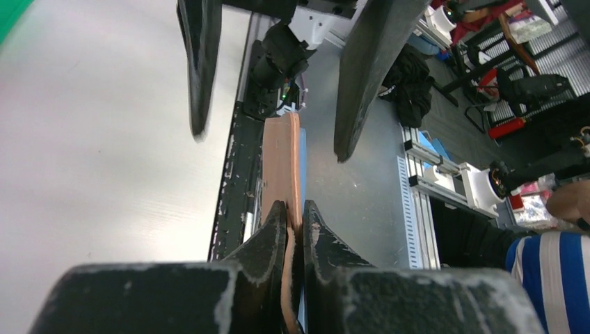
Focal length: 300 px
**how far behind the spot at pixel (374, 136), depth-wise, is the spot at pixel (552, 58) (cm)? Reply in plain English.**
The depth of the spot at pixel (552, 58) exceeds that of the spot at pixel (374, 136) by 283.4 cm.

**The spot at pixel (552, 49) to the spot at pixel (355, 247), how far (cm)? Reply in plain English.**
A straight line from the spot at pixel (552, 49) to the spot at pixel (355, 247) would be 451.8 cm long.

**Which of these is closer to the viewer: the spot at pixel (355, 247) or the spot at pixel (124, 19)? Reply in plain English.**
Looking at the spot at pixel (355, 247) and the spot at pixel (124, 19), what sits nearer the lens is the spot at pixel (124, 19).

